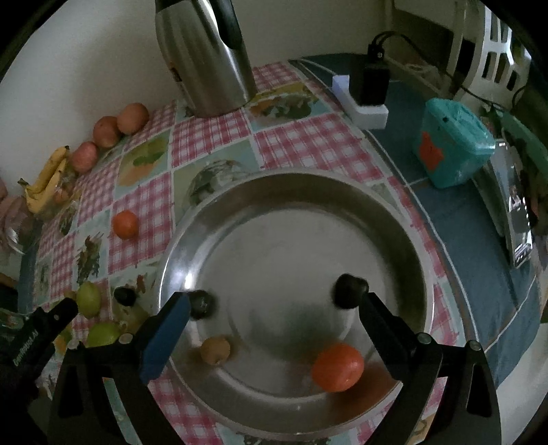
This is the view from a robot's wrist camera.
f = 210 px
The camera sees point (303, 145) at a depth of 23.6 centimetres.
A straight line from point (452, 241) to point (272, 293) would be 19.9 centimetres long.
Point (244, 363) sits 15.9 centimetres from the camera.
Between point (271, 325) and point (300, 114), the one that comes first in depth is point (271, 325).
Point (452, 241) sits 16.3 centimetres from the camera.
